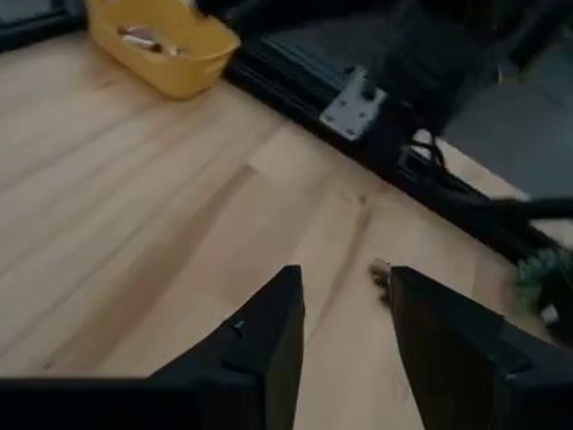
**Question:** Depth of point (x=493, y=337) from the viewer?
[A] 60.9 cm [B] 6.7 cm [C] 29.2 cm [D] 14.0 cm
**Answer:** B

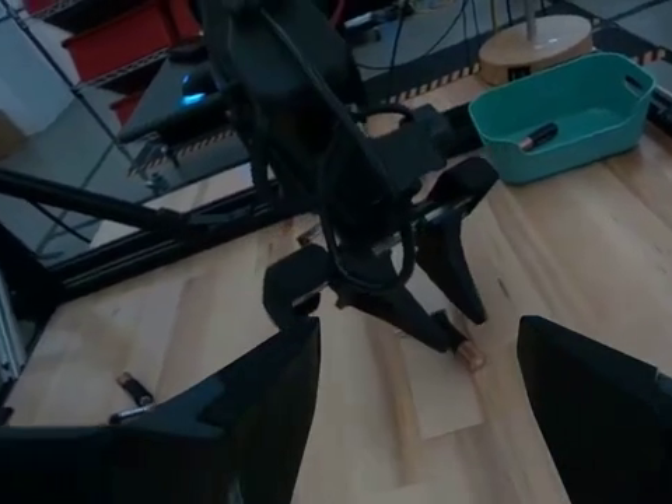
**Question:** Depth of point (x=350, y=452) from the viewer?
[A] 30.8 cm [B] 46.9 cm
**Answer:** A

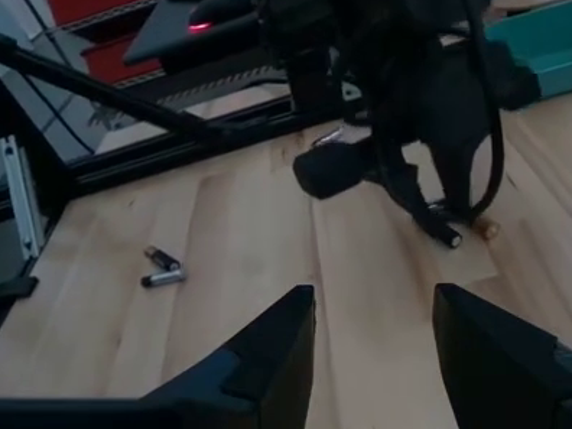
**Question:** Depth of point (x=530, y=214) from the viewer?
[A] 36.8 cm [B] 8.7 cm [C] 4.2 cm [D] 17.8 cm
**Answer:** A

